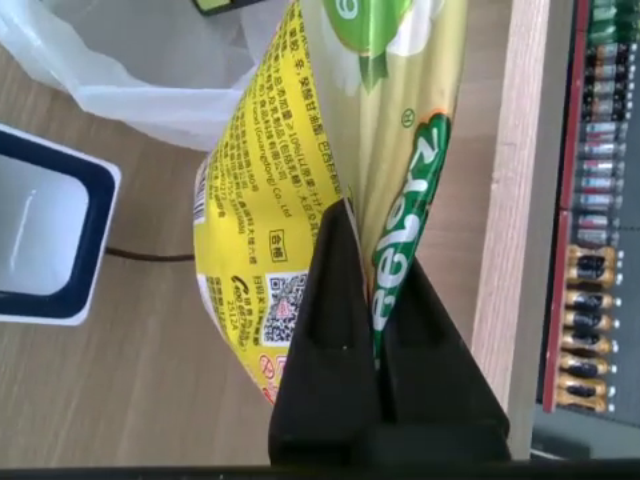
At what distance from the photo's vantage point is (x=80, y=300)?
25.5cm

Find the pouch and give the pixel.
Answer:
[319, 147]

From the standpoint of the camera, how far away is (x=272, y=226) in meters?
0.143

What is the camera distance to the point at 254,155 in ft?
0.452

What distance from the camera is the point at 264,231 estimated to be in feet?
0.478

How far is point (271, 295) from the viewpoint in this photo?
0.482ft

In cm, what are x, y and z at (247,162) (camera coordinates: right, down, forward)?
(-2.4, -2.5, 14.2)

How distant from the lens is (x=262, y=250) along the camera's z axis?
148 mm

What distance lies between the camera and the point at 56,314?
249mm

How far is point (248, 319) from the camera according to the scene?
15.5cm
